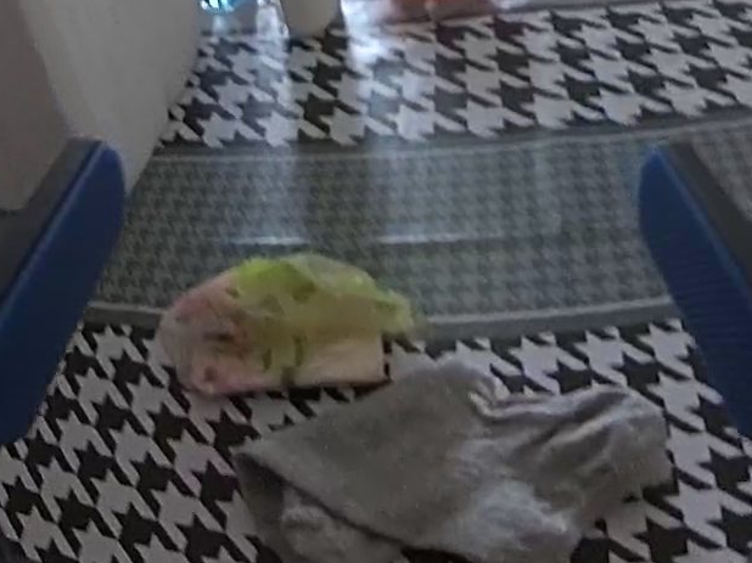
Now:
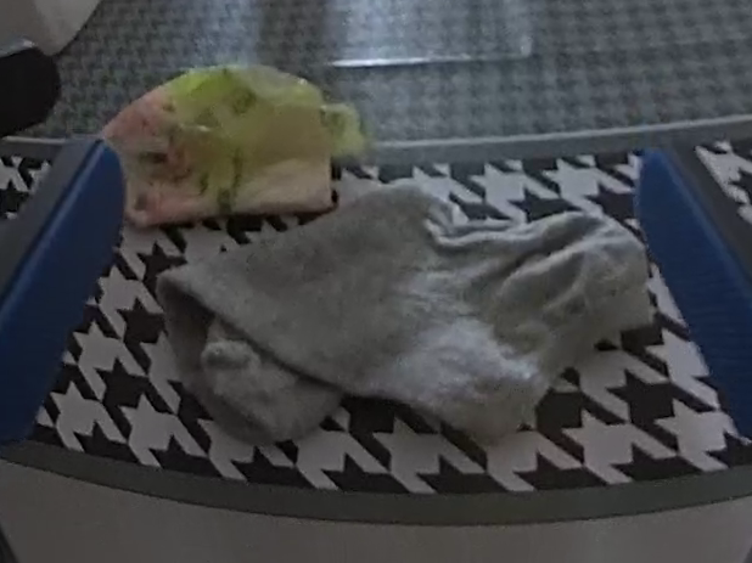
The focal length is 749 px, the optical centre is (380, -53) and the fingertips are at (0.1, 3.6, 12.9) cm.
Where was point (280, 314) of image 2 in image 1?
[347, 481]
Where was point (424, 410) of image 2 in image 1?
[475, 559]
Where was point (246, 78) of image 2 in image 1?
[305, 269]
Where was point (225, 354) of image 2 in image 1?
[302, 518]
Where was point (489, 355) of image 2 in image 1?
[531, 512]
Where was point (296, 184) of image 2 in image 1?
[353, 361]
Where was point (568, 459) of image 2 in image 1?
out of view
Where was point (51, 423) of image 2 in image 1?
out of view
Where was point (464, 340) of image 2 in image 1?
[509, 500]
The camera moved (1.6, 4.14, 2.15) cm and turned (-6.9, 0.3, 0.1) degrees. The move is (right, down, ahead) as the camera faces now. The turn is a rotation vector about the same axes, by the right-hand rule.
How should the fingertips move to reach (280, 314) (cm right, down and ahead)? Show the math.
Match in image 1: (347, 481)
Lens distortion: noticeable, but triangulation still works here
Corrected for the turn = (347, 481) rotated by (6.9, -0.3, -0.1) degrees = (346, 355)
Parallax in x = 346 - 280 = 66 px
Pixels from centre = 346 - 380 = -34 px
Depth = (focal length · move right - pixels from centre · move ahead) / parallax = (749 · 1.6 - (-34) · 2.15) / 66 = (1198.4 - (-73.1)) / 66 = 1271.5 / 66 = 19.3 cm
Right of the camera ≈ -2.8 cm
Down from the camera ≈ 10.5 cm
Offset = (right, down, depth) - fingertips = (-2.8, 10.5, 19.3) - (0.1, 3.6, 12.9) = (-2.9, 6.9, 6.4) cm
Would closing now pinch that exact spot? no
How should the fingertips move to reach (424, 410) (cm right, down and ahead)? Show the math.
Match in image 1: (475, 559)
Lens distortion: too large to triangulate
Depth ≈ 15.5 cm
Right of the camera ≈ 1.1 cm
Down from the camera ≈ 11.1 cm
Offset = (right, down, depth) - fingertips = (1.1, 11.1, 15.5) - (0.1, 3.6, 12.9) = (1.0, 7.5, 2.6) cm
Would closing now pinch that exact spot? no
